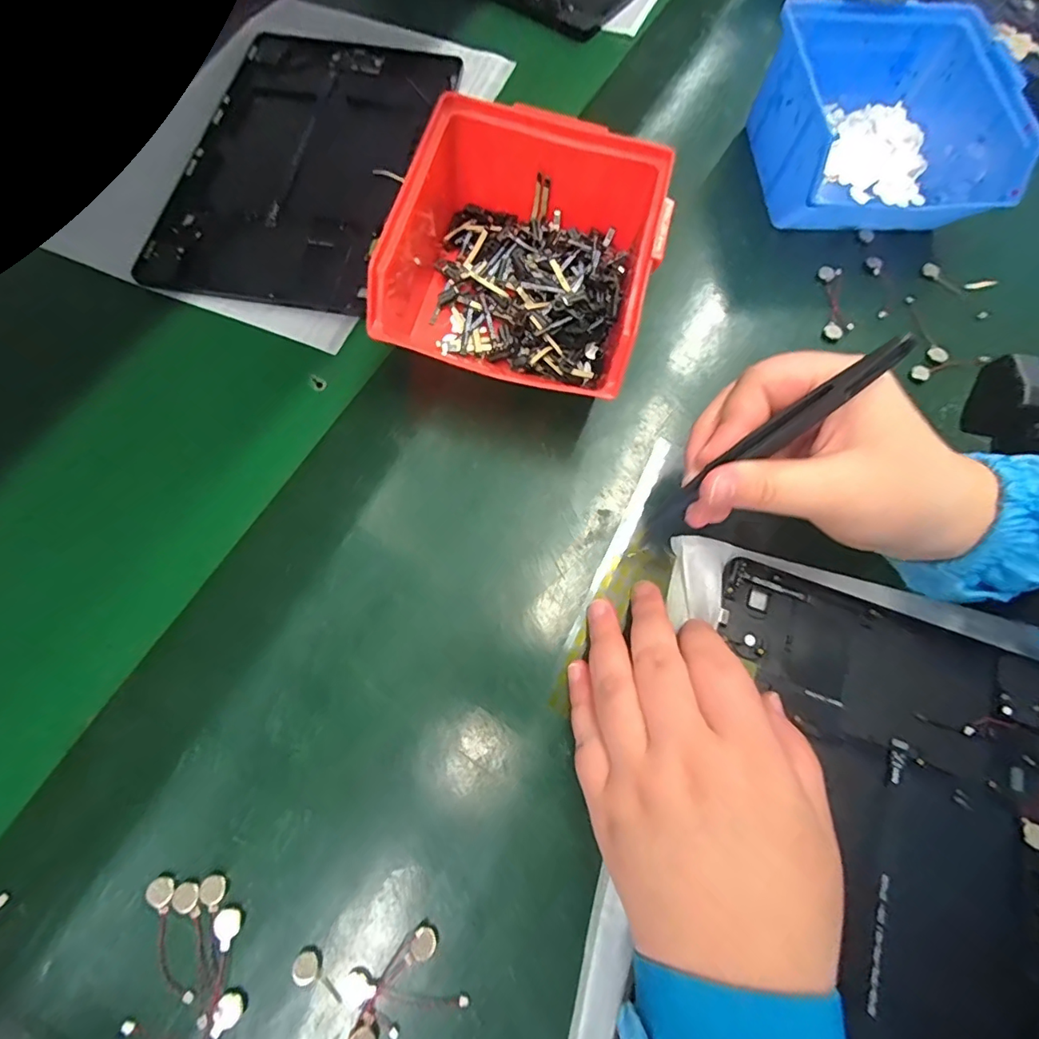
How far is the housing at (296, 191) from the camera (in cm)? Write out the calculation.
Opposite edges: (137, 282), (459, 61)
Actual size: about 25.8 cm
Apparent size = sqrt((459 - 137)^2 + (282 - 61)^2) = 391 px
Focal length: about 520 px
Distance from the camera = focal length * actual size / apparent size = 520 * 25.8 / 391 = 34.3 cm
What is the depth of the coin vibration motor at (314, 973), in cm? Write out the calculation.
Opposite edges: (312, 945), (338, 1004)
Actual size: about 2.4 cm
Apparent size = sqrt((338 - 312)^2 + (1004 - 945)^2) = 64 px
Distance from the camera = focal length * actual size / apparent size = 520 * 2.4 / 64 = 19.5 cm
